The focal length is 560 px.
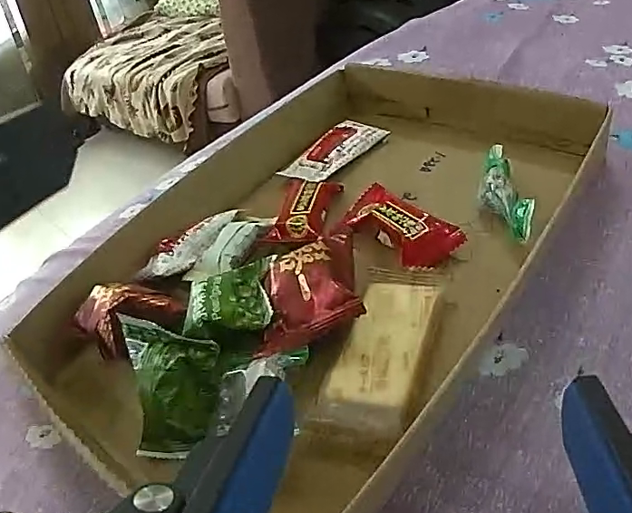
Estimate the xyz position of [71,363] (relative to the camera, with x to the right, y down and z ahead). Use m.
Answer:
(-0.139, 0.059, 0.287)

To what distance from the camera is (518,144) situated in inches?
12.86

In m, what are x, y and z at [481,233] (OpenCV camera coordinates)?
(0.085, -0.012, 0.277)

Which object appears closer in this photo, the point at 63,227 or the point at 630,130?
the point at 630,130

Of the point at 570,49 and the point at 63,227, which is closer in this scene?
the point at 570,49

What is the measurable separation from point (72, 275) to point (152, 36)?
2.33 metres

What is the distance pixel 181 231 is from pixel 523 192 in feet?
0.66

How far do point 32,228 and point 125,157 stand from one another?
0.53m

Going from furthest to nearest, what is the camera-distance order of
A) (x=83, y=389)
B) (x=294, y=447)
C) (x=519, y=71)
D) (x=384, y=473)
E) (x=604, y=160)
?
(x=519, y=71), (x=604, y=160), (x=83, y=389), (x=294, y=447), (x=384, y=473)

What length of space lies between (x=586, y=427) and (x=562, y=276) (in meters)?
0.17

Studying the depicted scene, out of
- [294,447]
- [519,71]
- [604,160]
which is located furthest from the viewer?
[519,71]

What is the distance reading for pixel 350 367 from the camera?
0.22 meters

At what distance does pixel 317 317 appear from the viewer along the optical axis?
0.756 ft

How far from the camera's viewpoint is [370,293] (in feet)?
0.82

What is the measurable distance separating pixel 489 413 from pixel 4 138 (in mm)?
189

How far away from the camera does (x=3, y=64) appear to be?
2.58m

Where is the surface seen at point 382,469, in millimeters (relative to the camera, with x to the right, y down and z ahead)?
(19, 66, 164)

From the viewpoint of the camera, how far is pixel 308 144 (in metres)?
0.39

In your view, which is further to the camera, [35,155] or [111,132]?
[111,132]

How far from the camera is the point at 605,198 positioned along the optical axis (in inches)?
10.86

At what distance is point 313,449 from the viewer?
0.695ft

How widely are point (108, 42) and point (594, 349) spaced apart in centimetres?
279.9

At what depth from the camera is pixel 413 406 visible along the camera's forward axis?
208 millimetres
